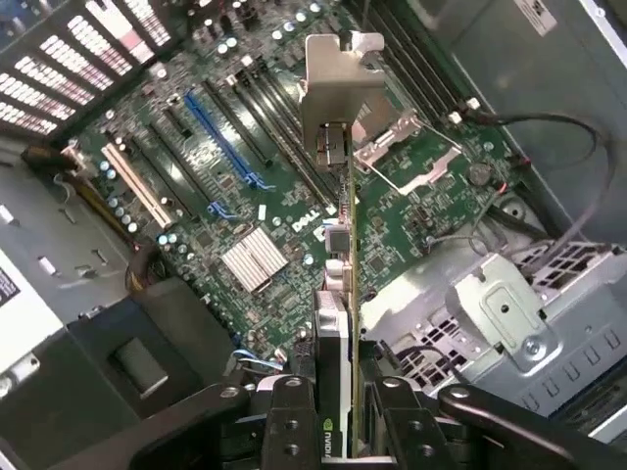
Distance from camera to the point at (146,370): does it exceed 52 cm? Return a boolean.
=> False
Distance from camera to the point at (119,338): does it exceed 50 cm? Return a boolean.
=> False
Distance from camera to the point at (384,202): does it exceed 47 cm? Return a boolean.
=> False
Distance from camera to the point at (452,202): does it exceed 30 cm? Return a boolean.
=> True
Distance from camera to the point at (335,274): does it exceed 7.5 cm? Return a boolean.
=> True
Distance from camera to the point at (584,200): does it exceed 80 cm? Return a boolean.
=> False
